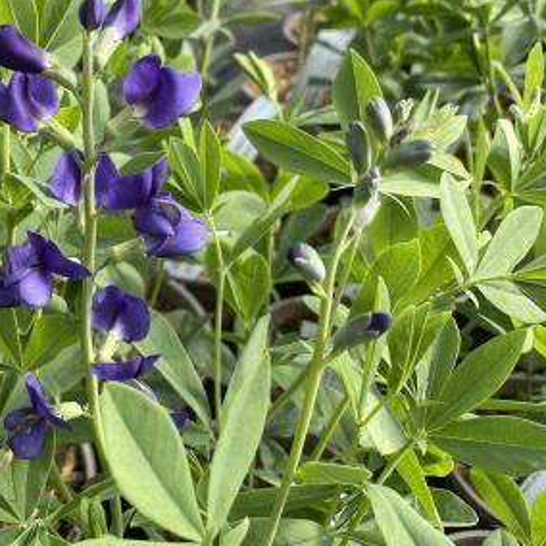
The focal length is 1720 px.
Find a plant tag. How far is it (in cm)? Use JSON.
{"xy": [250, 116], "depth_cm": 90.2}
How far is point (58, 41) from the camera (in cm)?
55.4
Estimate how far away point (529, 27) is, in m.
0.758
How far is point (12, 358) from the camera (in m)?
0.540
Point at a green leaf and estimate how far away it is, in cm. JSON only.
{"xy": [239, 425], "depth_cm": 46.9}
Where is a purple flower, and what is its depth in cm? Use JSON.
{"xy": [27, 273], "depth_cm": 49.0}
